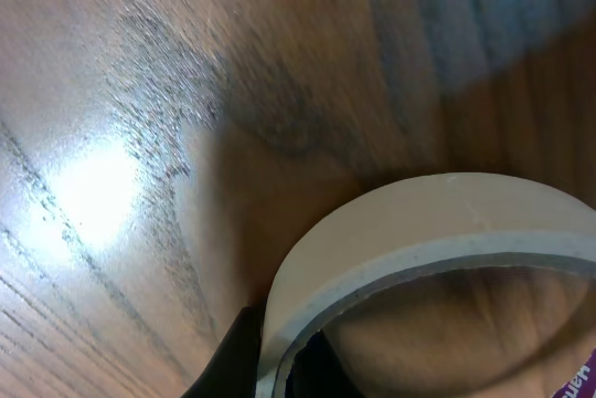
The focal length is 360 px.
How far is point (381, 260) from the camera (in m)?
0.06
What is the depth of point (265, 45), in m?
0.07
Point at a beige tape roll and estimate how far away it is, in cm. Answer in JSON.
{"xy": [435, 224], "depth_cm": 6.1}
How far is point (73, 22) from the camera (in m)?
0.07
